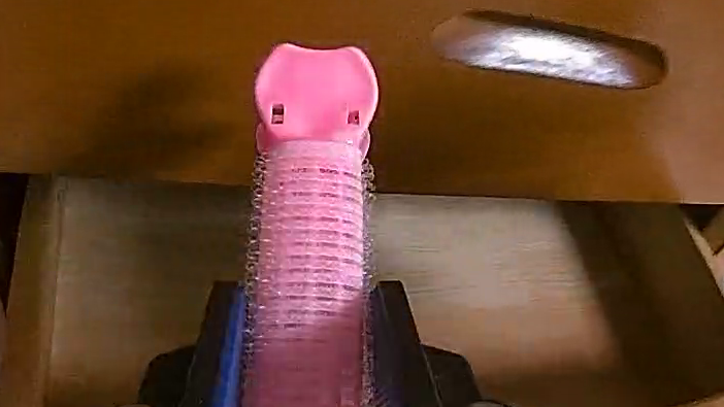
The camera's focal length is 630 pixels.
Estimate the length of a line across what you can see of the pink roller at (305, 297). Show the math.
True span ~ 2.2 cm
Opposite edges: (248, 295), (366, 301)
Span in pixels = sqrt((366 - 248)**2 + (301 - 295)**2) = 118 px
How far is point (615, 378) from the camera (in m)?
0.309
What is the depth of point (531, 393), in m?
0.294
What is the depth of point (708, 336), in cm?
29.2
